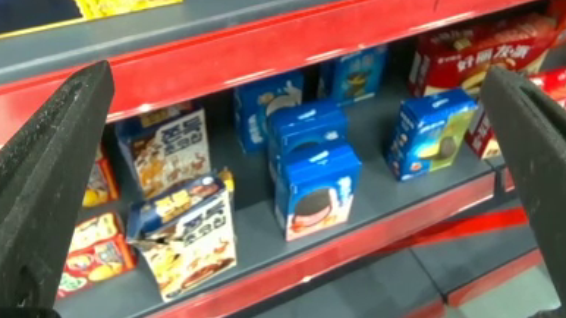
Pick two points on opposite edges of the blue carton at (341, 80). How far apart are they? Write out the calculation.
True span ≈ 11.3 cm
Endpoints: (319, 87), (382, 69)
Span in pixels = √((382 - 319)² + (87 - 69)²) = 66 px
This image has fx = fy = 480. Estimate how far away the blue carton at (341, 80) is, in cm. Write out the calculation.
Distance from the camera = focal length × true span / span in pixels = 480 × 11.3 / 66 = 82.2 cm
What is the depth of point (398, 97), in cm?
84.7
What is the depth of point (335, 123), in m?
0.643
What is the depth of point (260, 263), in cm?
64.3
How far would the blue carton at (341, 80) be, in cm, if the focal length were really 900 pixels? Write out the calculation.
Distance from the camera = focal length × true span / span in pixels = 900 × 11.3 / 66 = 154.1 cm
